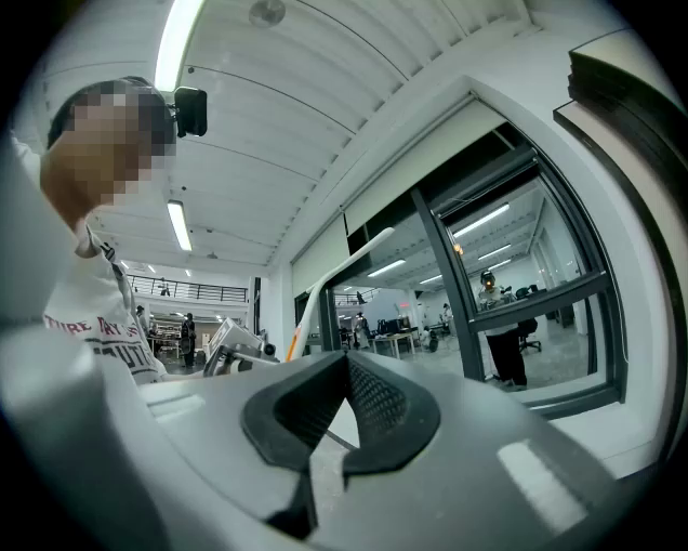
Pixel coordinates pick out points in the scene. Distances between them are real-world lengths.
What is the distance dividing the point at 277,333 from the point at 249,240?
5.758 ft

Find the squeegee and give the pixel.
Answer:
[313, 300]

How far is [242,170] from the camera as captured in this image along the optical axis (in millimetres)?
1472

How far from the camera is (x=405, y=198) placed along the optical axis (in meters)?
1.24

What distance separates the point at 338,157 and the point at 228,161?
1.21 meters

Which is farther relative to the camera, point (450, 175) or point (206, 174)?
point (206, 174)

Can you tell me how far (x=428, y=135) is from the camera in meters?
0.97

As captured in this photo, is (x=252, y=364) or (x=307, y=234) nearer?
(x=252, y=364)

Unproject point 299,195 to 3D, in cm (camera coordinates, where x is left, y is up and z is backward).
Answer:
(59.1, 105.3, -196.6)

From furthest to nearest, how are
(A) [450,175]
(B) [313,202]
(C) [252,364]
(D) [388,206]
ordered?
(B) [313,202]
(D) [388,206]
(A) [450,175]
(C) [252,364]

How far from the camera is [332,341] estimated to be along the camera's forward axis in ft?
6.42

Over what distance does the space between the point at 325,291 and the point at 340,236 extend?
779mm

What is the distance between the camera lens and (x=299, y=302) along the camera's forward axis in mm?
2753

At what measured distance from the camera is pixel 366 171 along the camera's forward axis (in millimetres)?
1418

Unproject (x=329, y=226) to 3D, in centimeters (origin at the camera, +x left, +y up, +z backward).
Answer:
(19.1, 63.7, -206.7)

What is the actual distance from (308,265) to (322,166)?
1.38m

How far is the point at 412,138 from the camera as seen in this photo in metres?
1.08

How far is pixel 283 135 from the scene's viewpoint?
48.54 inches
